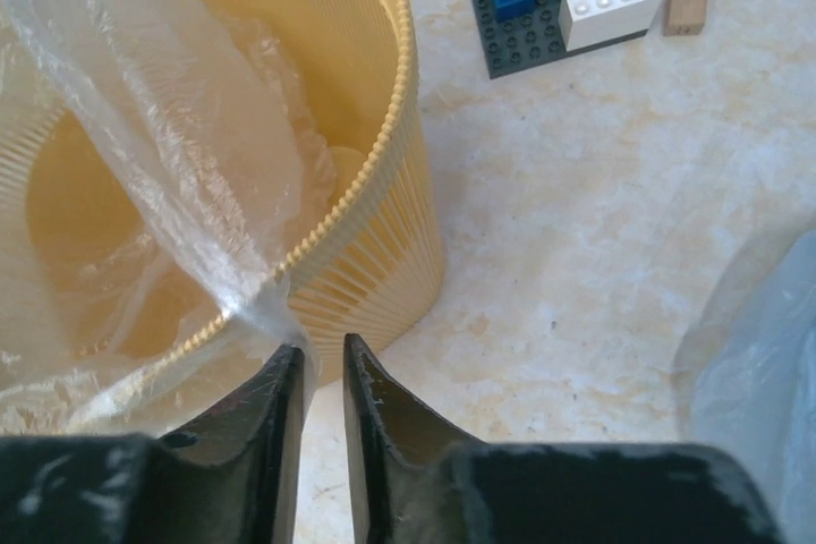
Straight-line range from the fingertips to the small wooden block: 42.9 centimetres.
